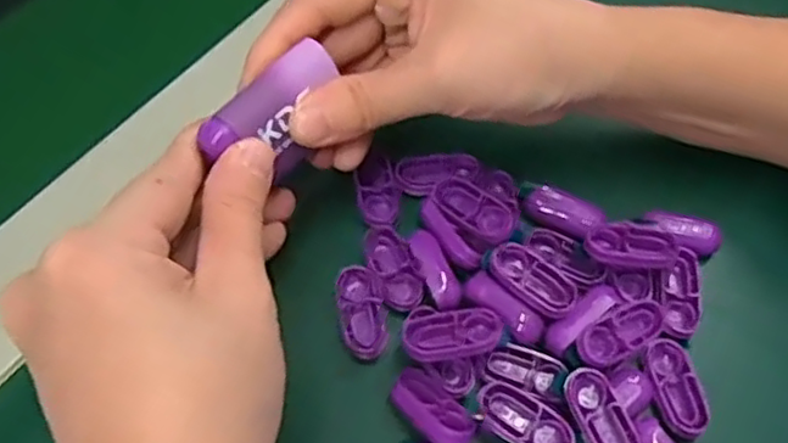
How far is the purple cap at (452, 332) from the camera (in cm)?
26.4
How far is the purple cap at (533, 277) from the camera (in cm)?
27.4
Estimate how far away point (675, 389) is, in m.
0.262
